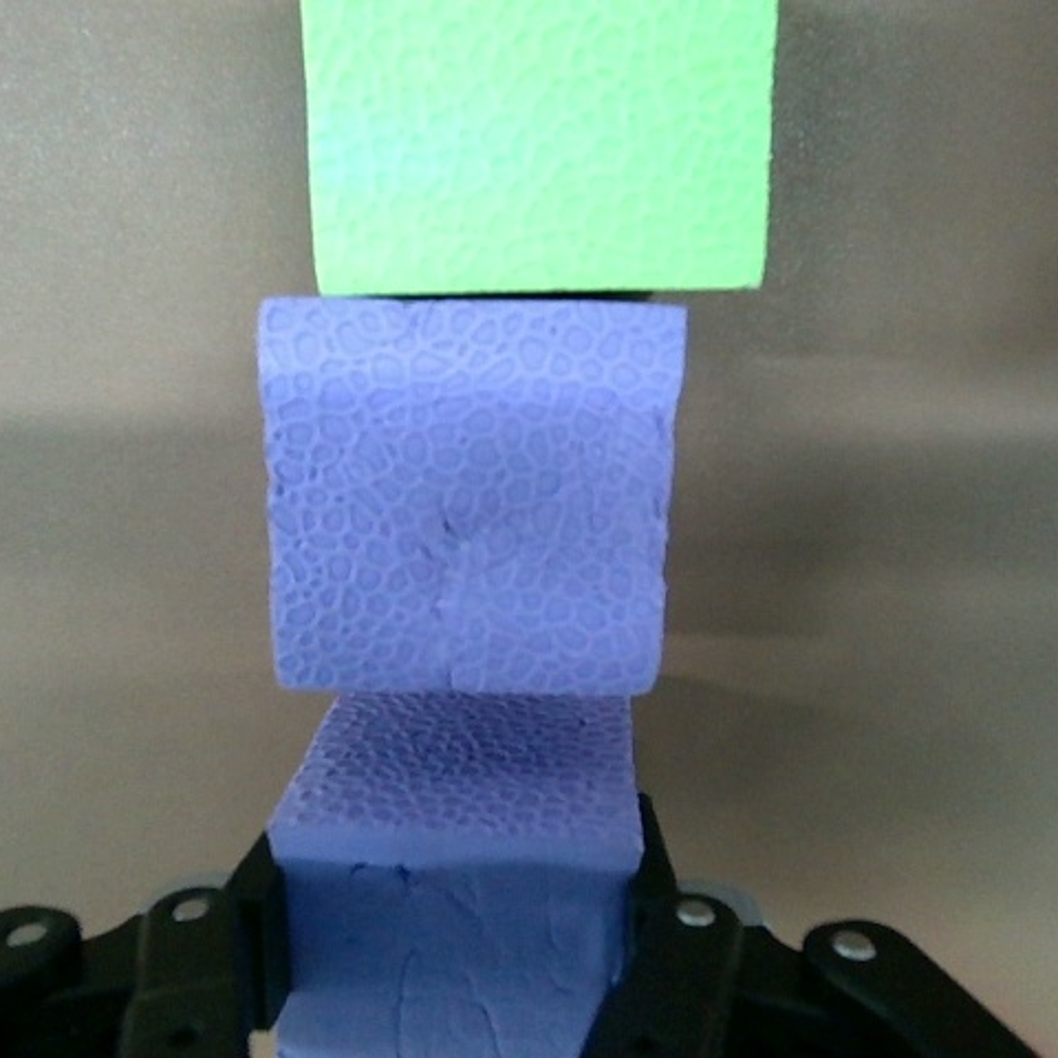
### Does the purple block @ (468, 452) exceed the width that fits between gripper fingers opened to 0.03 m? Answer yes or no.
yes

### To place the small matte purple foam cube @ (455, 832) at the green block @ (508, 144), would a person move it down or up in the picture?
up

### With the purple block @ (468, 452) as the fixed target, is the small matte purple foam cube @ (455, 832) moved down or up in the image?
up

